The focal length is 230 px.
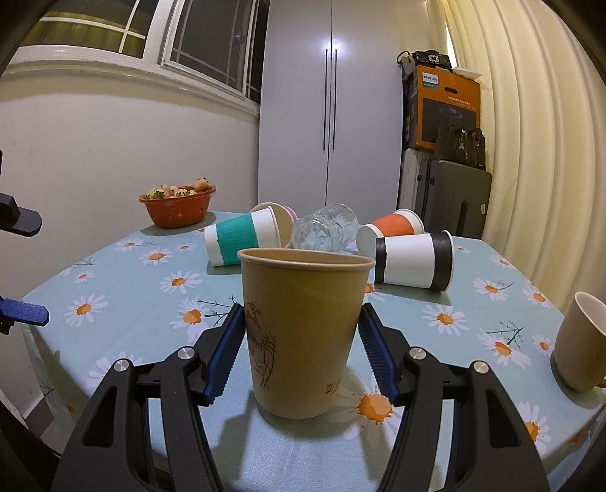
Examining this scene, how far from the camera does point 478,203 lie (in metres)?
0.92

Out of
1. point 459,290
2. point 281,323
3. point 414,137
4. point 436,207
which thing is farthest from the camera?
point 414,137

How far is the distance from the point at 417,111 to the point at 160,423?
4.988ft

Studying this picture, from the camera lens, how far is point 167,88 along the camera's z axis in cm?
63.8

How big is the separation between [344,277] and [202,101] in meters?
1.19

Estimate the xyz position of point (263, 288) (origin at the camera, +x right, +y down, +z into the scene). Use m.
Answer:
(-0.015, 0.015, 0.092)

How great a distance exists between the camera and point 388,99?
124.7 centimetres

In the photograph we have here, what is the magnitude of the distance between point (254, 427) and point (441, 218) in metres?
1.20

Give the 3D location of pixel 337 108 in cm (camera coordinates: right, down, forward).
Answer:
(25.1, -97.6, 135.3)

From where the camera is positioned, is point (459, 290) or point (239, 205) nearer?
point (459, 290)

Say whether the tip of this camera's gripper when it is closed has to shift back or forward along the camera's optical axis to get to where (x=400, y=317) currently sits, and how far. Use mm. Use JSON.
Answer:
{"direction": "forward", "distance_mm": 81}

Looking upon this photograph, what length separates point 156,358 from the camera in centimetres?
14.4

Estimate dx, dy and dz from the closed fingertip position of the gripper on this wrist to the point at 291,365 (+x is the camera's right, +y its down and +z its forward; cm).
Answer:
(-0.5, 1.4, -3.4)

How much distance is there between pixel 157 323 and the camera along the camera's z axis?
0.603 feet

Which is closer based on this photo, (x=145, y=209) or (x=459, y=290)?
(x=459, y=290)

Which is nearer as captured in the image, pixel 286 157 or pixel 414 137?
pixel 414 137

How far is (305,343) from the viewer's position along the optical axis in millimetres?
93

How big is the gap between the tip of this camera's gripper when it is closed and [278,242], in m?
0.17

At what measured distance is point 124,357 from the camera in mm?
136

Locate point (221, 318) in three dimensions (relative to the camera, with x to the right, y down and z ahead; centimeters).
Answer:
(-7.4, 6.3, 20.2)

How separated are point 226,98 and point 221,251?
1.19 meters

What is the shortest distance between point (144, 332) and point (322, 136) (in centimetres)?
157.3

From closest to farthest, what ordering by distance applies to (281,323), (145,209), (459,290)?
(281,323) < (459,290) < (145,209)

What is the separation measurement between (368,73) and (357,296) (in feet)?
5.66

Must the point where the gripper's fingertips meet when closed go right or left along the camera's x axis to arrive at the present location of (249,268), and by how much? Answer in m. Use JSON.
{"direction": "left", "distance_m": 0.023}

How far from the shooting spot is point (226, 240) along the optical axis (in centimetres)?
27.3

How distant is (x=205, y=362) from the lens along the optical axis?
7.2 centimetres
